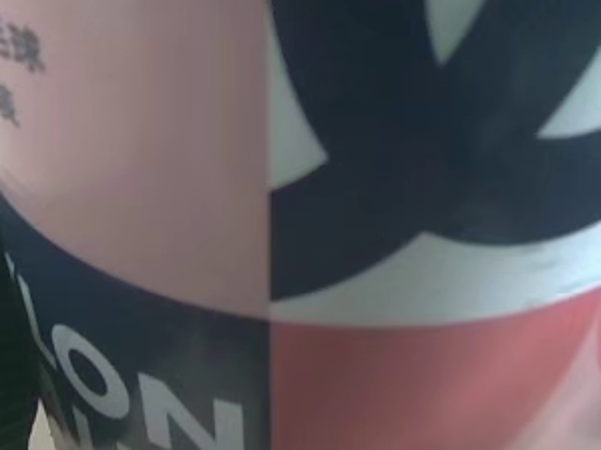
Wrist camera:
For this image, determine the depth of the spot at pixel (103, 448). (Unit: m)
0.064
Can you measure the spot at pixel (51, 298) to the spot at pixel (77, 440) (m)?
0.015
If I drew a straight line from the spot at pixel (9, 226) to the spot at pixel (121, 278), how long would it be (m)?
0.012
